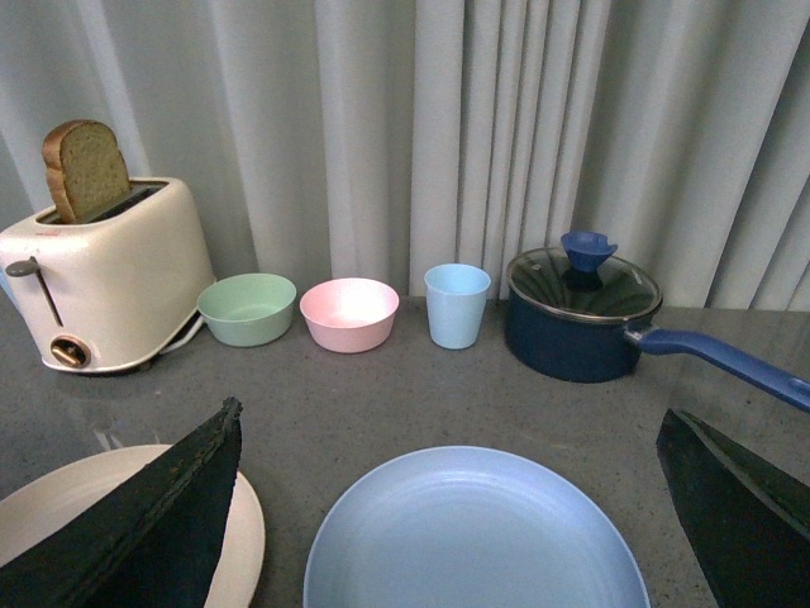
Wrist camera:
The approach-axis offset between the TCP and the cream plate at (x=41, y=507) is 176 millimeters.
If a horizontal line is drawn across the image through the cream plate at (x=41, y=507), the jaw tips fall above it.
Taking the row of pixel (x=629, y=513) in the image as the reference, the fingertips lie above it.
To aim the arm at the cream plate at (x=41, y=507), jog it 285 millimeters to the left and 249 millimeters down.
